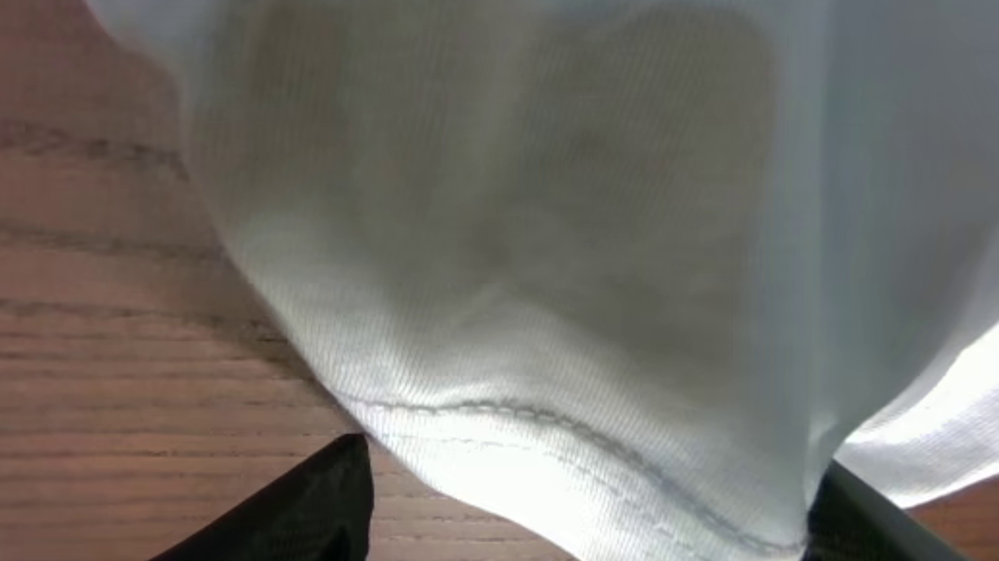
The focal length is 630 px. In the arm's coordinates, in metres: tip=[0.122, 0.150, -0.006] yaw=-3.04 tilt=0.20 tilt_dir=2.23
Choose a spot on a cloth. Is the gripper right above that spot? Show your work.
Cloth: pixel (647, 170)
Going straight down, the gripper lands at: (573, 487)
Offset right in the image ≈ 0.006 m
Offset up in the image ≈ 0.054 m
Image right, in the arm's axes = (cos(yaw), sin(yaw)) = (cos(-3.04), sin(-3.04)) = (-0.995, -0.101)
Image up, in the arm's axes = (-sin(yaw), cos(yaw)) = (0.101, -0.995)
Move = offset right · image right + offset up · image up = 0.006 · (-0.995, -0.101) + 0.054 · (0.101, -0.995) = (-0.001, -0.054) m
Target = tip + move = (0.122, 0.150) + (-0.001, -0.054) = (0.121, 0.096) m
Length of the move = √((-0.001)² + (-0.054)²) = 0.054 m
Lined up (within 0.02 m)? 0.054 ≥ 0.02, so no
